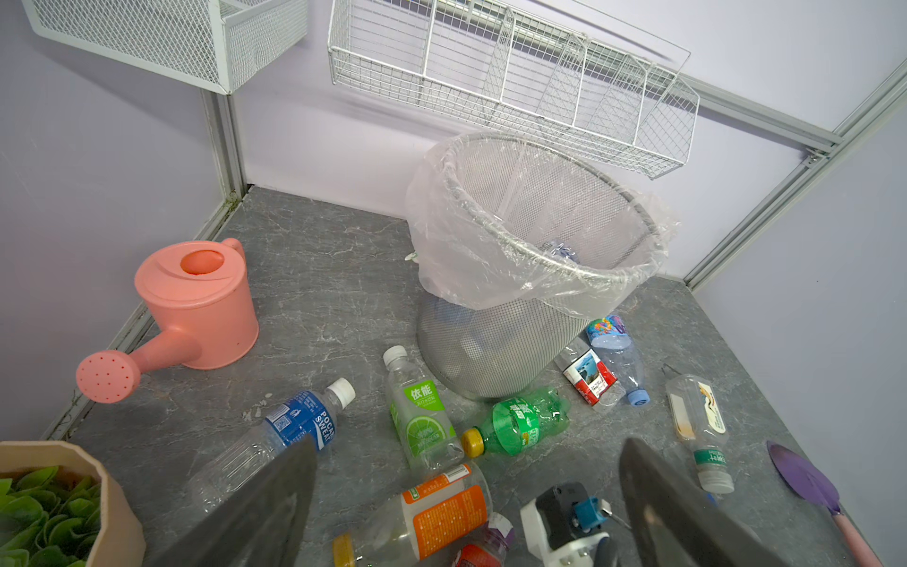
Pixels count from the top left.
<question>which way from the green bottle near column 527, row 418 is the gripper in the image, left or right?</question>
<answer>Left.</answer>
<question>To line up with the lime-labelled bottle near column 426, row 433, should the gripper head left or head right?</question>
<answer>Left.</answer>
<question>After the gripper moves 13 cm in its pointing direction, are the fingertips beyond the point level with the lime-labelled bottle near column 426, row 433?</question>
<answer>No.</answer>
